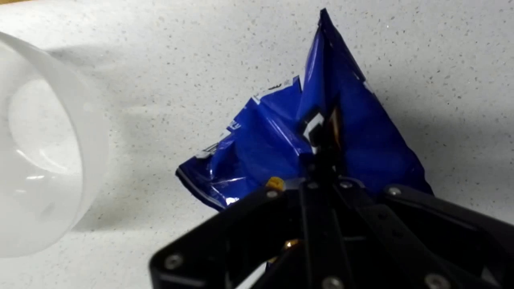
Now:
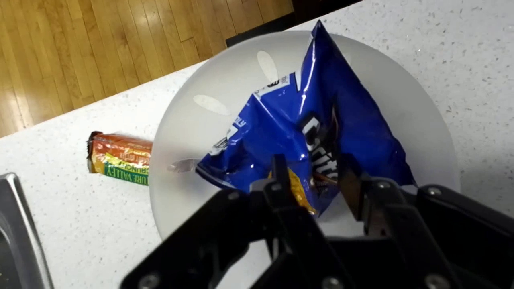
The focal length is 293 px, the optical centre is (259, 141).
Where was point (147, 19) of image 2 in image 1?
out of view
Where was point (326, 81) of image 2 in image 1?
moved
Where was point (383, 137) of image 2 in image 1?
moved
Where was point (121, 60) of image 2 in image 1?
out of view
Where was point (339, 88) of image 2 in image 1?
moved
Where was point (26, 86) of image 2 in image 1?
out of view
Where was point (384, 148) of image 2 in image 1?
moved
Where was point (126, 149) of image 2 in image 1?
out of view
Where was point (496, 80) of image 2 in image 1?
[204, 88]
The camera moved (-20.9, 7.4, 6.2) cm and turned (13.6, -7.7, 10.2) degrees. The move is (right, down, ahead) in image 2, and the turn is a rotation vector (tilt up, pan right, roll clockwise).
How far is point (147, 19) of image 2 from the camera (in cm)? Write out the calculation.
Same point in image 1: out of view, so can't triangulate
Estimated depth ≈ 124.4 cm
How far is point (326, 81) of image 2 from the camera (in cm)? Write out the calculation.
Same point in image 1: it moved, so can't triangulate
Estimated depth ≈ 14.8 cm
